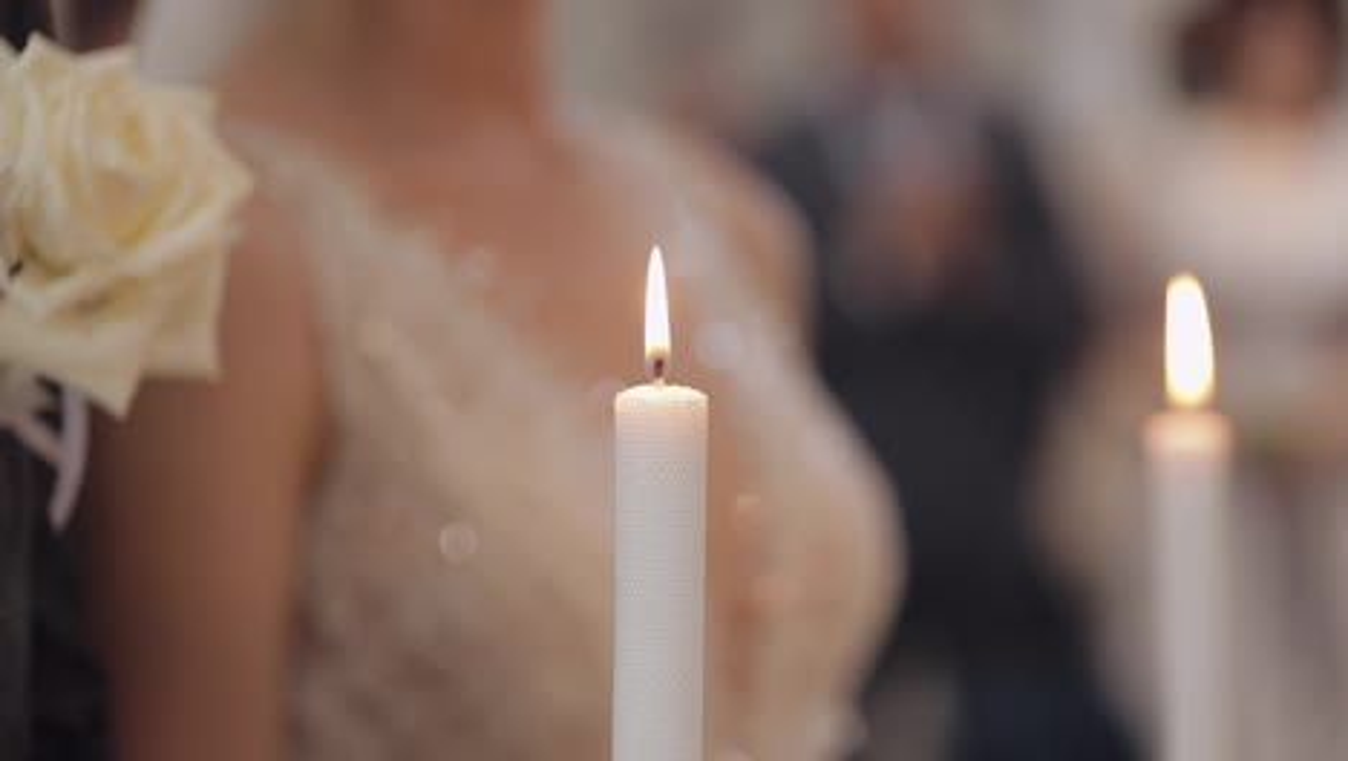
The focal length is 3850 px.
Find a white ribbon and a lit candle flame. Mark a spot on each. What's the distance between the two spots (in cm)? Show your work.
White ribbon: at (59, 454), depth ≈ 117.2 cm
Lit candle flame: at (658, 318), depth ≈ 102.0 cm
Gap in the image plane ≈ 18.7 cm
Depth gap = 117.2 - 102.0 = 15.2 cm
Distance = √(gap in the image plane² + depth gap²) = √(18.7² + 15.2²) = 24.1 cm
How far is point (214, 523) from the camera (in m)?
1.369
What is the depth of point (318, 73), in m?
1.575
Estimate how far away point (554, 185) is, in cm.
169.3
